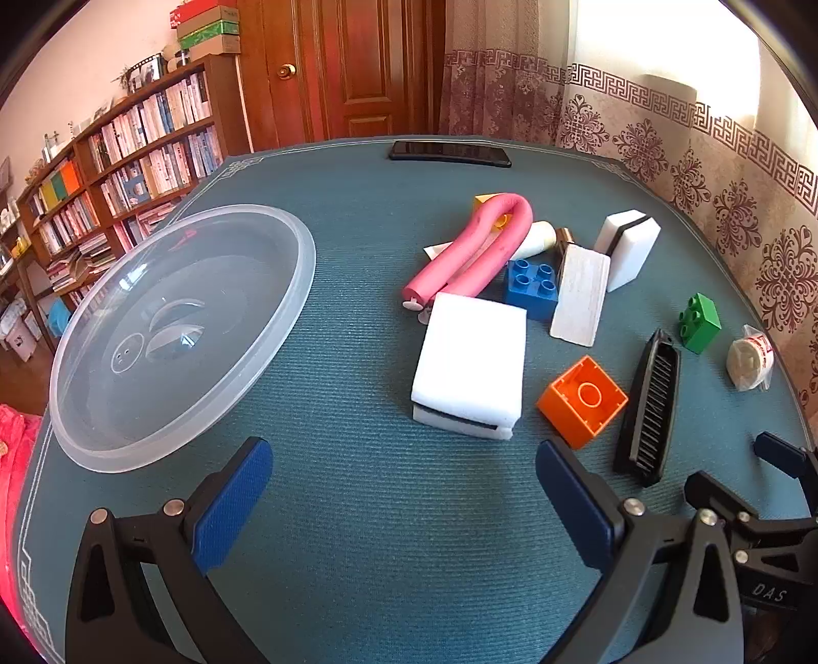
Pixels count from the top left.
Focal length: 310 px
Question: If a level laser beam moves downward across the image from its top, which of the black comb or the phone does it cross first?
Answer: the phone

Question: Someone ordered these by distance from the lens, farthest first: the phone, then the black comb. Is that wrong or correct?
Answer: correct

Question: Suppose a depth sensor's output is colored so far things are bright and near things are dark. Which of the phone or the orange brick near column 583, row 400 shows up darker?
Answer: the orange brick

Question: Suppose the phone got nudged directly away from the black comb. Would it move to the left or right in the image?
Answer: left

Question: Is it wrong to say the black comb isn't to the right of the white sponge block near column 467, row 388?
Answer: yes

Question: After exchanging the two side halves of this picture, would the right half contain the orange brick near column 583, row 400?
Answer: no

